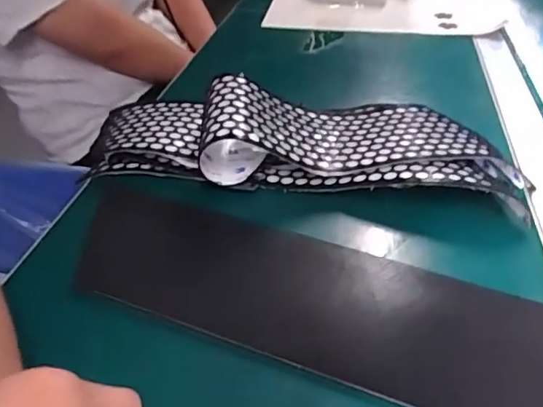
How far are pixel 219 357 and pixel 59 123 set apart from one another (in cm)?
69.7

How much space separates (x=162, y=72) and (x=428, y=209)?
0.594m

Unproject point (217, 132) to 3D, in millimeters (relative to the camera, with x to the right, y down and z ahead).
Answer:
(-39, -51, 374)

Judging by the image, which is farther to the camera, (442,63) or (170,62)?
(170,62)

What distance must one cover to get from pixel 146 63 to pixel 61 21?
154mm

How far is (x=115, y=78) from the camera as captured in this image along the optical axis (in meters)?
0.816

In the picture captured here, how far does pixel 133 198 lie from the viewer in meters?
0.398

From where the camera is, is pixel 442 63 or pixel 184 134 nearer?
pixel 184 134

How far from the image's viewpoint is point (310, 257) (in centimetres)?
33.9

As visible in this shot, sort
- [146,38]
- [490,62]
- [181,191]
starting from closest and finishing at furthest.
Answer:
[181,191]
[490,62]
[146,38]

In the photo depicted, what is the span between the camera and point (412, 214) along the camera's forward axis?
14.52 inches

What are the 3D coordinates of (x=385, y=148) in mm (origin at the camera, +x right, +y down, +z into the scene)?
(91, -43, 402)

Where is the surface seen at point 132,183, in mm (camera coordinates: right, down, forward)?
(-109, -16, 410)

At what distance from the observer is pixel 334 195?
15.44 inches

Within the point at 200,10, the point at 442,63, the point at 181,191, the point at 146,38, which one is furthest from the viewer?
the point at 200,10

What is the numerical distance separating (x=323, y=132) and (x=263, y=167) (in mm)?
60

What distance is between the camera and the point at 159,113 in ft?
1.500

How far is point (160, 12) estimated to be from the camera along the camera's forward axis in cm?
91.4

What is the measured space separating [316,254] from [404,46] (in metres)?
0.409

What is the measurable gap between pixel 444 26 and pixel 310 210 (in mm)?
471

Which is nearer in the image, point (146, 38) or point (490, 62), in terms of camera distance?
point (490, 62)

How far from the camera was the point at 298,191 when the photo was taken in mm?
401

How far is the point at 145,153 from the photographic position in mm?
416
